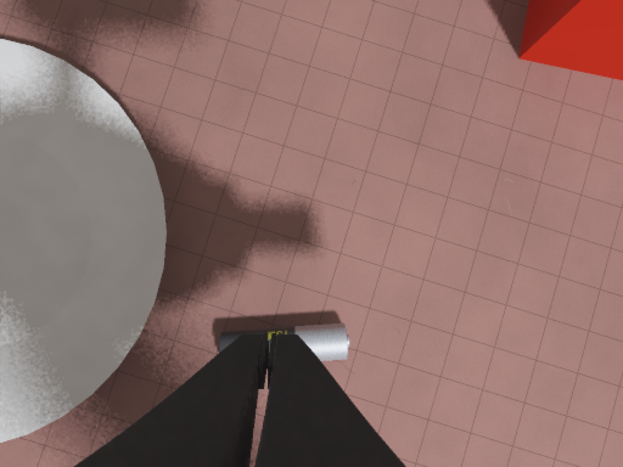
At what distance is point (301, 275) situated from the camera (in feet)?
0.644

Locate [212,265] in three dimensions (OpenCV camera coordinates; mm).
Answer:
(-42, 14, 196)

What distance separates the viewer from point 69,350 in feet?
0.593

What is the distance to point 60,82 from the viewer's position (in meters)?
0.184

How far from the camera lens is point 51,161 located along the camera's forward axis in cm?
19.3

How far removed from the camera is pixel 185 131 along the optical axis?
19.9cm

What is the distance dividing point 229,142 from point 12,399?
0.131 metres

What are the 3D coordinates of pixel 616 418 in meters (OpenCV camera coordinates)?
(0.128, 0.078, 0.196)

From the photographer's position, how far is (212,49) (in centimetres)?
20.2

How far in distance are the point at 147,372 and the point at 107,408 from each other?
2.1 centimetres

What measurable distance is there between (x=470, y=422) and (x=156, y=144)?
17.7 centimetres

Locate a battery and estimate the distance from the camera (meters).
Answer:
(314, 336), 0.182 meters

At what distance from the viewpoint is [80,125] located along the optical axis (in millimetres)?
186

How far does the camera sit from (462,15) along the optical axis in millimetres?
206

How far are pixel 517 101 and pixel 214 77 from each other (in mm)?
132
